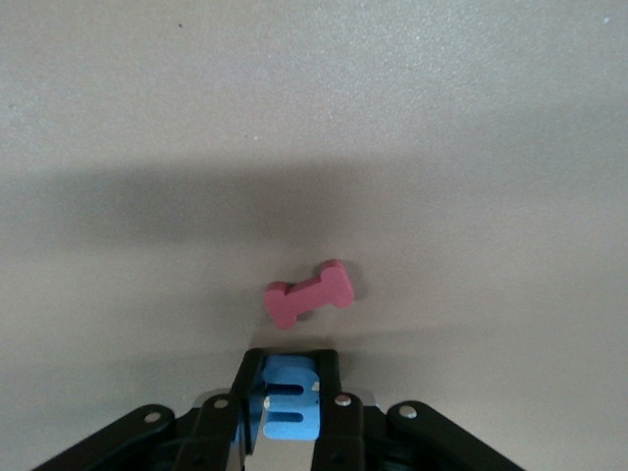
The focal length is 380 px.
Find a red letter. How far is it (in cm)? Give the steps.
Position in the image: (309, 292)
Endpoints: (266, 312), (349, 278)
Apparent span = √((349 - 266)² + (312 - 278)²) = 90 px
Real span ≈ 3.3 cm
Distance = focal length · real span / apparent span = 380 · 3.3 / 90 = 13.9 cm
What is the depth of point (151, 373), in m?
0.160
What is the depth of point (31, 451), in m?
0.173
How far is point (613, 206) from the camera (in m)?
0.136
